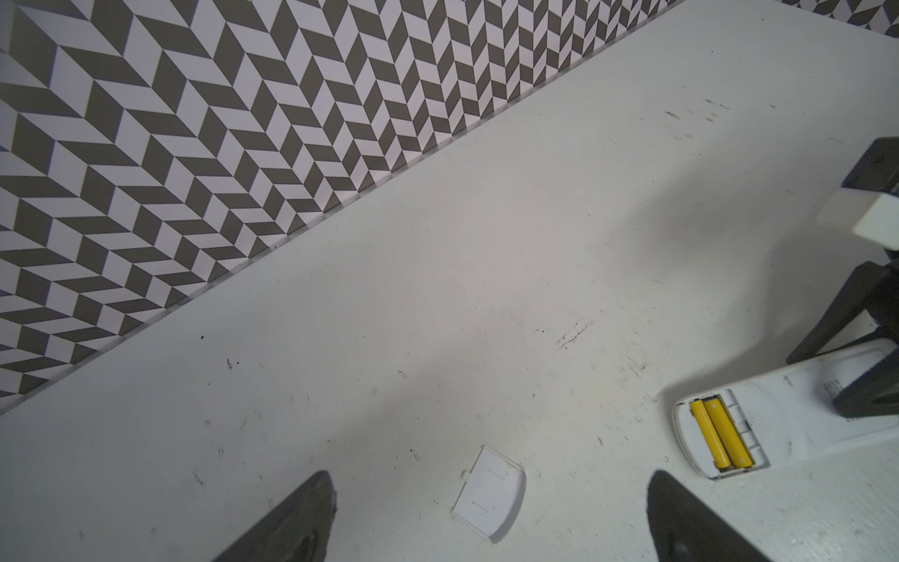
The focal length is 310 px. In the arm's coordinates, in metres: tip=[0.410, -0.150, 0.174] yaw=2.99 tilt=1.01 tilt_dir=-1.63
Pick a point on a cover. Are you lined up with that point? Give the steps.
Cover: at (491, 506)
Going straight down, the gripper lands at: (511, 502)
Gap right in the picture ≈ -0.015 m
Gap up in the picture ≈ -0.002 m
Picture right, in the arm's axes = (cos(yaw), sin(yaw)) = (cos(2.99), sin(2.99)) = (-0.989, 0.151)
Picture up, in the arm's axes = (-sin(yaw), cos(yaw)) = (-0.151, -0.989)
Move = gap right × picture right + gap up × picture up = -0.015 × (-0.989, 0.151) + (-0.002) × (-0.151, -0.989) = (0.015, 0.000) m
New position = tip + move = (0.410, -0.150) + (0.015, 0.000) = (0.425, -0.150) m
Distance to move = √(0.015² + 0.000²) = 0.015 m
Lined up (within 0.02 m)? 0.015 < 0.02, so yes
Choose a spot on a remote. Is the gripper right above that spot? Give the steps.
Remote: at (802, 417)
Going straight down, the gripper lands at: (511, 502)
Gap right in the picture ≈ 0.209 m
Gap up in the picture ≈ 0.048 m
Picture right, in the arm's axes = (cos(yaw), sin(yaw)) = (cos(2.99), sin(2.99)) = (-0.989, 0.151)
Picture up, in the arm's axes = (-sin(yaw), cos(yaw)) = (-0.151, -0.989)
Move = gap right × picture right + gap up × picture up = 0.209 × (-0.989, 0.151) + 0.048 × (-0.151, -0.989) = (-0.214, -0.016) m
New position = tip + move = (0.410, -0.150) + (-0.214, -0.016) = (0.196, -0.166) m
Distance to move = √((-0.214)² + (-0.016)²) = 0.215 m
Lined up (within 0.02 m)? 0.215 ≥ 0.02, so no
